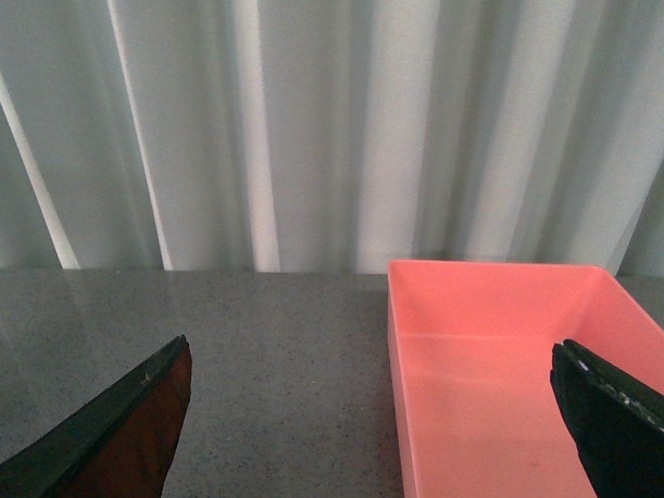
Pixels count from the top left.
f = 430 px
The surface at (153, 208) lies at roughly 61.1 cm from the camera.
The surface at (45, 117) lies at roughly 55.9 cm from the camera.
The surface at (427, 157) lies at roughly 59.0 cm from the camera.
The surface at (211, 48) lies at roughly 55.2 cm from the camera.
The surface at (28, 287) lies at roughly 63.2 cm from the camera.
